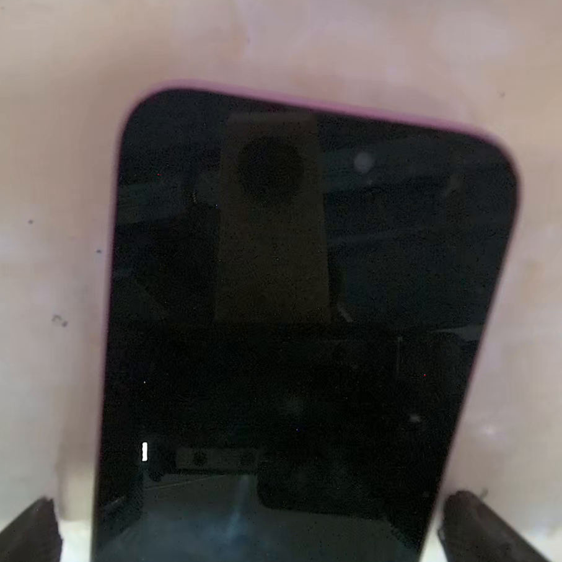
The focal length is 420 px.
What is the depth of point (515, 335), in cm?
8.7
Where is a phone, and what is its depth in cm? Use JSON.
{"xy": [311, 229], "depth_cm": 7.5}
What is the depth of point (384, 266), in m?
0.076
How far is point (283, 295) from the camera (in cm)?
7.8
